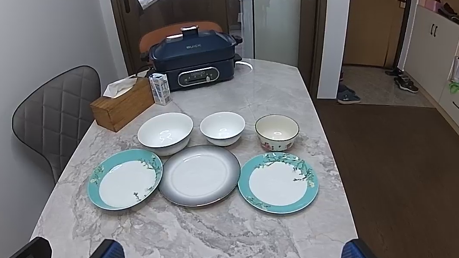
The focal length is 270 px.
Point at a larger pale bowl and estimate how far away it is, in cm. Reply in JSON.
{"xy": [165, 134], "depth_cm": 77.3}
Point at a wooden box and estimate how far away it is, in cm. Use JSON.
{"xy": [112, 113], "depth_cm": 77.8}
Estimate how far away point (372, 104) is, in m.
2.252
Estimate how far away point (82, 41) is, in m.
1.405
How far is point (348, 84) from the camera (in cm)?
252.4
